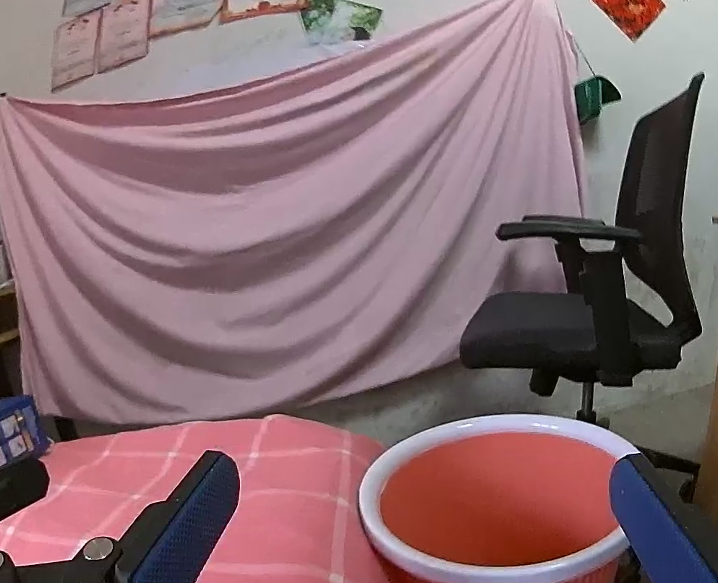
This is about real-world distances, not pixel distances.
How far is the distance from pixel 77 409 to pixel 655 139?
1.743 m

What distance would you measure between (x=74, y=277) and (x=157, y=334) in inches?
13.07

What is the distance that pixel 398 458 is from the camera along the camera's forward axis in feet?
1.457

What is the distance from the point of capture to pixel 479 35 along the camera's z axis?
1.168m

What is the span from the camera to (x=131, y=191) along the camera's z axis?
3.829ft

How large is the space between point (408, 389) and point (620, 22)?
151.3 cm

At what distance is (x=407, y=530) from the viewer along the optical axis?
419mm

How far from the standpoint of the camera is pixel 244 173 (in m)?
1.192

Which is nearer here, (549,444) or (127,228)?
(549,444)

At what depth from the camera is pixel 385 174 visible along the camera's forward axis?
3.874ft

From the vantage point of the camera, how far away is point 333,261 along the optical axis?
1.216m

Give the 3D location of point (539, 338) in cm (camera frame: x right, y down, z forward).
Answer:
(31.0, 7.9, 72.0)

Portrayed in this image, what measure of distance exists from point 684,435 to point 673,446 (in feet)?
0.277

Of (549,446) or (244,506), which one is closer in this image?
(244,506)

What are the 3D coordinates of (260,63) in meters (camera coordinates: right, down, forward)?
(-0.311, -0.681, 1.189)

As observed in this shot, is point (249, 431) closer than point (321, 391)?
Yes

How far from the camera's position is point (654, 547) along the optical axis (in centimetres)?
6.4

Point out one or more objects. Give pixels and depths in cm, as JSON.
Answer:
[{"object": "black office chair", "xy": [604, 314], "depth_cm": 60.4}]
